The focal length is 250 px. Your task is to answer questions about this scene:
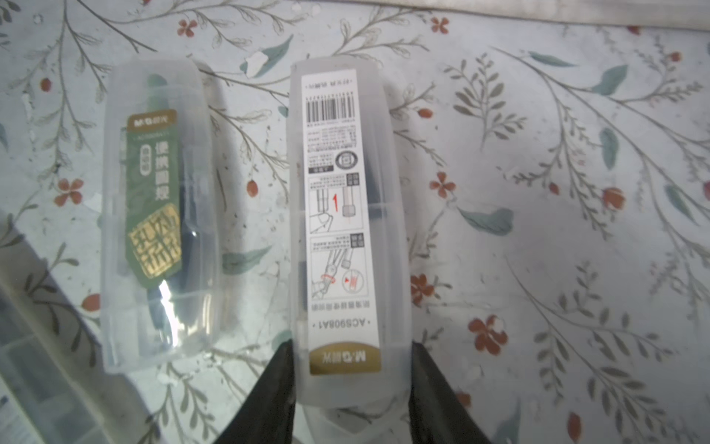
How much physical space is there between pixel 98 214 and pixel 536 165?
224mm

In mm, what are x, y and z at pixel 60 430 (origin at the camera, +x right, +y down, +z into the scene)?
(-105, 71, 89)

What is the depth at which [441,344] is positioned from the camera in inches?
4.42

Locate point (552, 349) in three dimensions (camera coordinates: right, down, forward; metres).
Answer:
(0.091, 0.056, 0.113)

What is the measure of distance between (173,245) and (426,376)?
0.105 m

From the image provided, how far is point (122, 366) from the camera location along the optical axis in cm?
10.1

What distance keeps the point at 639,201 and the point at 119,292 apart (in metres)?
0.247

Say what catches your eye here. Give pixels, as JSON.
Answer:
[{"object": "corner case", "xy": [27, 384]}]

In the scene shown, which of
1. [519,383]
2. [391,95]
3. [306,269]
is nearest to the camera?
[306,269]

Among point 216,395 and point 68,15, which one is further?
point 68,15

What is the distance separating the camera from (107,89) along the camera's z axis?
0.136 meters

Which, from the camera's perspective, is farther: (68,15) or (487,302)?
(68,15)

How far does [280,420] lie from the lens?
77 millimetres

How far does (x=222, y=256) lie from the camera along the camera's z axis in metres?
0.119

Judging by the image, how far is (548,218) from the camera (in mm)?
125

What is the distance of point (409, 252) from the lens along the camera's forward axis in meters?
0.120

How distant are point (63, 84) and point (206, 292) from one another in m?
0.142

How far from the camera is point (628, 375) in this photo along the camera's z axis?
0.111 metres
